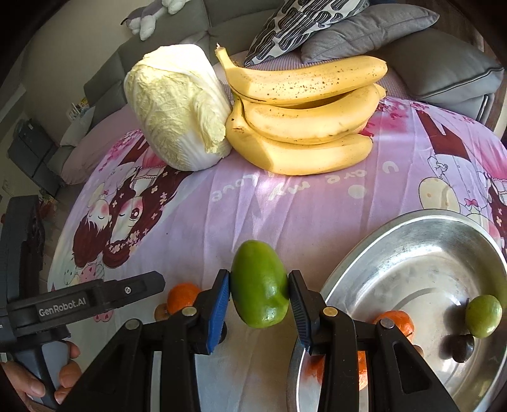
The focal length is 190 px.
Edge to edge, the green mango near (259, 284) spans 3 centimeters.
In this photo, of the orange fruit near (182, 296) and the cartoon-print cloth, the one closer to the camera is the orange fruit.
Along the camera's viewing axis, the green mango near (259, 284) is 10 centimeters out.
